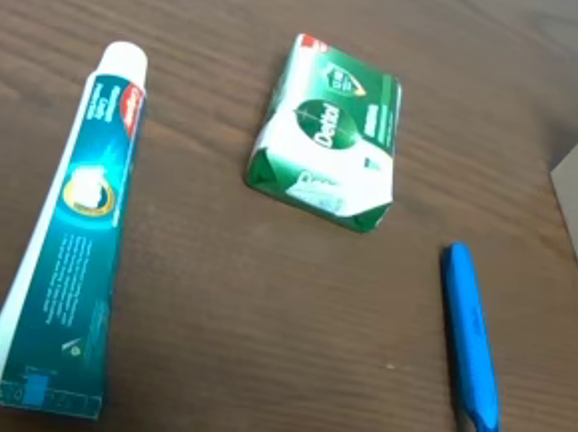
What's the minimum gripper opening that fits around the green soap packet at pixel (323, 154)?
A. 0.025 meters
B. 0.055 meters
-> B
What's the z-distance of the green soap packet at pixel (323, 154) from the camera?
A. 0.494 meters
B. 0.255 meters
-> B
